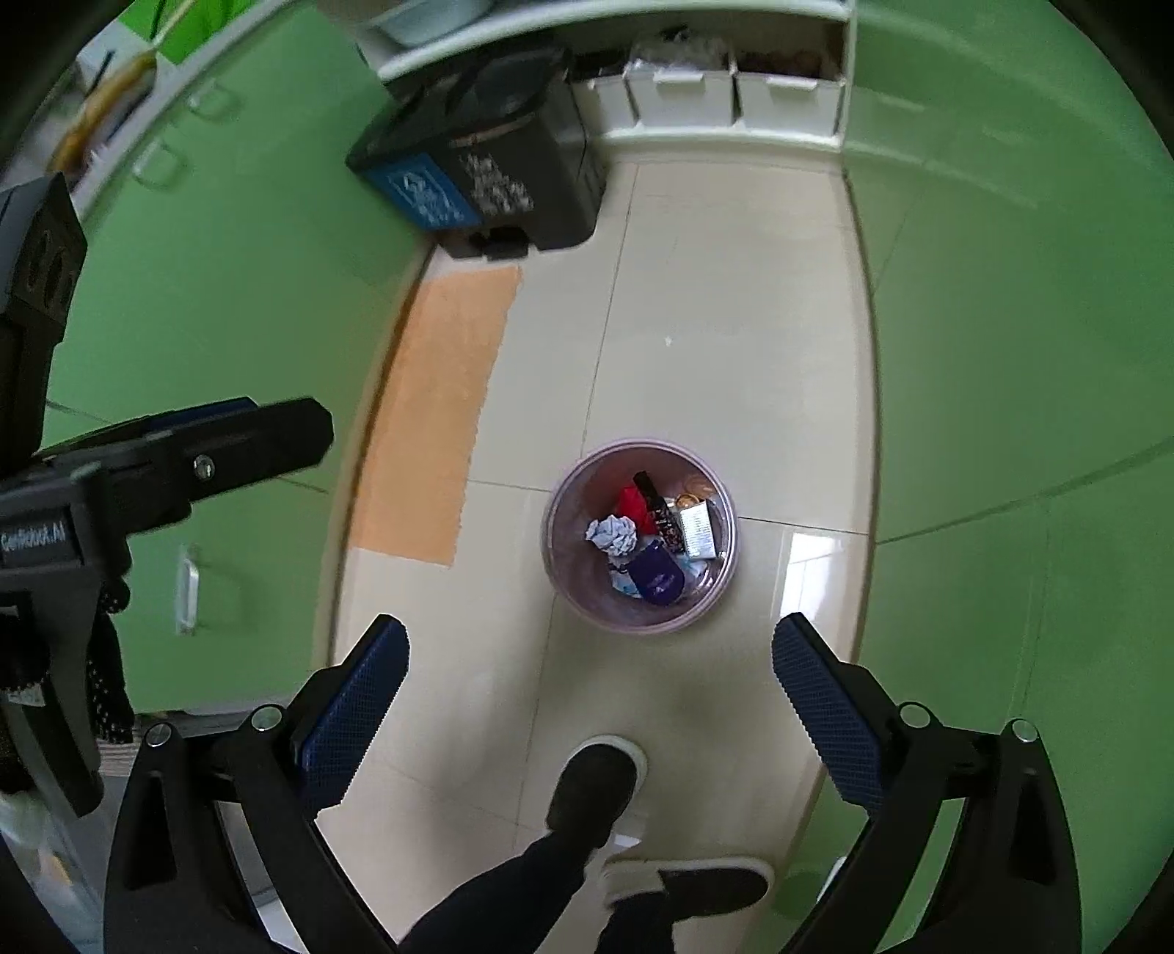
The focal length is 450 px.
### Give your best guess for how wide the purple pouch at [654, 571] is. Answer in centimeters.
Best guess: 6.0 cm.

### Work out how far the purple pouch at [654, 571] is from the camera's viewpoint. Answer in centimeters.
The camera is 56.7 cm from the purple pouch at [654, 571].

